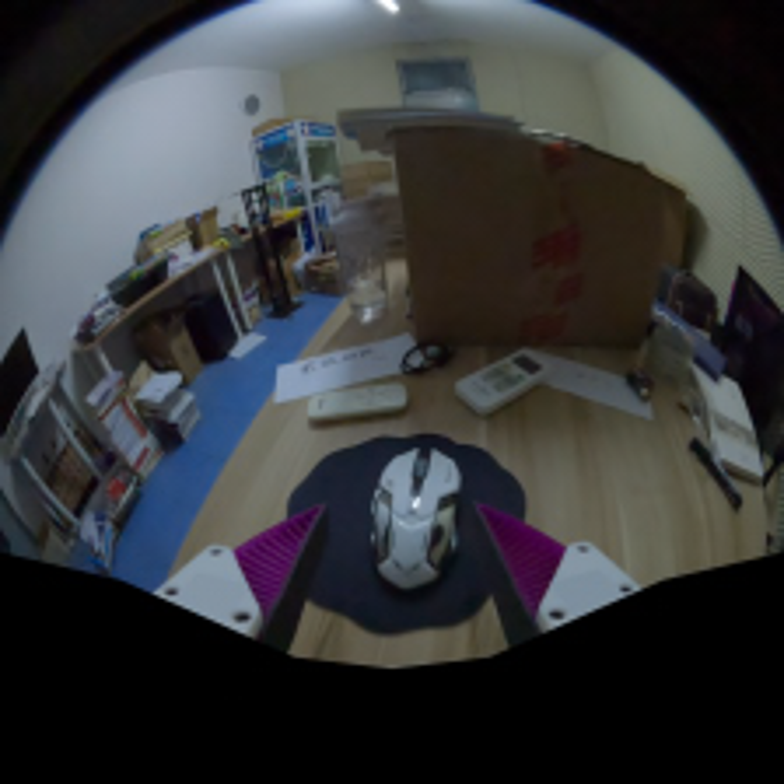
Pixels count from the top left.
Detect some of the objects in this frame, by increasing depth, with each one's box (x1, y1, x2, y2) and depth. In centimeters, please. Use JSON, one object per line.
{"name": "white computer mouse", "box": [371, 448, 462, 588], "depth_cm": 20.2}
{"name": "black mouse pad", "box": [287, 434, 525, 634], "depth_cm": 21.0}
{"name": "cardboard box", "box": [392, 126, 686, 346], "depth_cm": 32.7}
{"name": "white remote control", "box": [455, 350, 550, 416], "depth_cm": 34.5}
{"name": "white remote control", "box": [308, 382, 406, 424], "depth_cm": 35.9}
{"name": "white paper sheet", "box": [532, 350, 654, 420], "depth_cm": 37.2}
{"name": "clear plastic bottle", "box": [332, 200, 388, 322], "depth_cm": 43.8}
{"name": "white paper sheet", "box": [276, 332, 413, 402], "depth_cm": 44.4}
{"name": "white paper sheet", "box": [136, 371, 182, 402], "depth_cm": 123.7}
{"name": "cardboard box", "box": [133, 312, 203, 385], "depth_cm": 152.8}
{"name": "cardboard box", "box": [136, 220, 192, 262], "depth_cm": 158.4}
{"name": "cardboard box", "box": [186, 206, 220, 252], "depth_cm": 176.3}
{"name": "cardboard box", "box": [340, 161, 396, 200], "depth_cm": 240.3}
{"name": "cardboard box", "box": [304, 256, 343, 298], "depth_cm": 257.8}
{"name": "cardboard box", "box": [280, 238, 301, 298], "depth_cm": 263.8}

